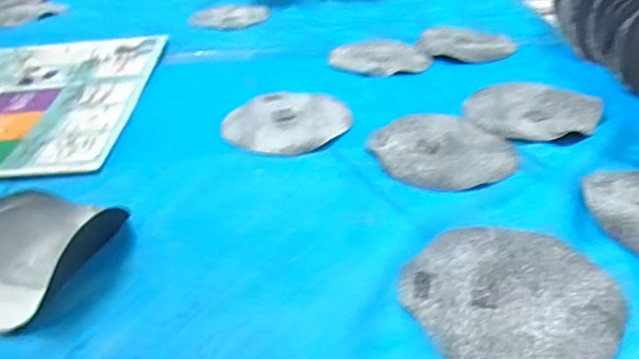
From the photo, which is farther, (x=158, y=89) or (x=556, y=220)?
(x=158, y=89)

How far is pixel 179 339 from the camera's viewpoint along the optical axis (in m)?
0.361

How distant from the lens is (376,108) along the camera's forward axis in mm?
619

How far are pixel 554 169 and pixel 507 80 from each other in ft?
0.660

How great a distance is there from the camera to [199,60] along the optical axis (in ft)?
2.480

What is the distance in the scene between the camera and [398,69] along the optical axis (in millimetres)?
703

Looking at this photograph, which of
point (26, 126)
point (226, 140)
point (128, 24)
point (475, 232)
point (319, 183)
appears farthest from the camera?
point (128, 24)

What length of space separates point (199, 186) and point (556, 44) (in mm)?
557

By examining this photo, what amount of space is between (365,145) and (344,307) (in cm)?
22.1

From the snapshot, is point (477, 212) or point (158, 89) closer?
point (477, 212)

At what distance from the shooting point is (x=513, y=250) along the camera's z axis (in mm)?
412

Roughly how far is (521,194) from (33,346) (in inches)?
16.21

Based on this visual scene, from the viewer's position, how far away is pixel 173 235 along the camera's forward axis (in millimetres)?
441

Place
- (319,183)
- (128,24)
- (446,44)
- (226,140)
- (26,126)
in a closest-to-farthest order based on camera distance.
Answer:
(319,183), (226,140), (26,126), (446,44), (128,24)

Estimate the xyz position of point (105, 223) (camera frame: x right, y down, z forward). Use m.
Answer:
(-0.178, 0.037, 0.432)

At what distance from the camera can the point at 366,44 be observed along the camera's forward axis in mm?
797

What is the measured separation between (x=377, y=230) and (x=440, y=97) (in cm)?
26.8

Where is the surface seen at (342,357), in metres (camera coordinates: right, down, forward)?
(0.015, 0.116, 0.339)

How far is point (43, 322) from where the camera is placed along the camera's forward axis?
14.88 inches

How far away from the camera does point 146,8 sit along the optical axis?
95.1 cm

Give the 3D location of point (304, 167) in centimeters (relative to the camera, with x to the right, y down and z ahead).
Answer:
(-1.5, -1.2, 52.1)

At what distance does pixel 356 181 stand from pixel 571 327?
0.727ft

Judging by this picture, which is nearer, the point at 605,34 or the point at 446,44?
the point at 605,34
